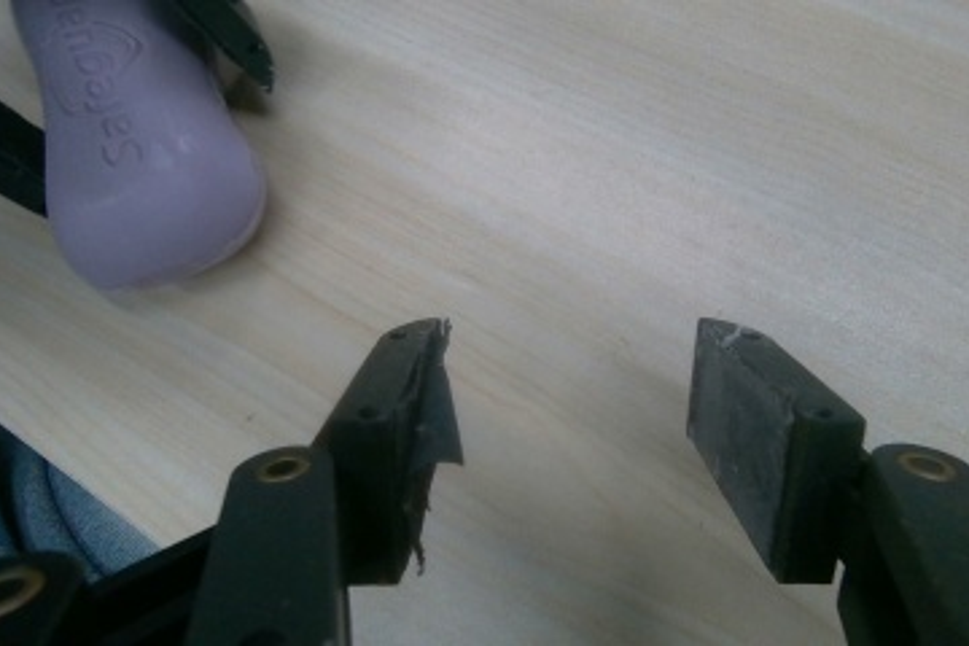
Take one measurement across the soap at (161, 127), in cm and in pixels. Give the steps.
Real size ≈ 3.8 cm
Opposite edges: (47, 148), (227, 116)
Size in pixels = √((227 - 47)² + (148 - 116)²) = 183 px
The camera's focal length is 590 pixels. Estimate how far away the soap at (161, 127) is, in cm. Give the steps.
Distance from the camera = focal length × real size / size in pixels = 590 × 3.8 / 183 = 12.3 cm
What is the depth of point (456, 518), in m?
0.135
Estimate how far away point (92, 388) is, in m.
0.155
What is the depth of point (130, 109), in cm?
12.6
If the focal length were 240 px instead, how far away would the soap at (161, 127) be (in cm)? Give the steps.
Distance from the camera = focal length × real size / size in pixels = 240 × 3.8 / 183 = 5.0 cm
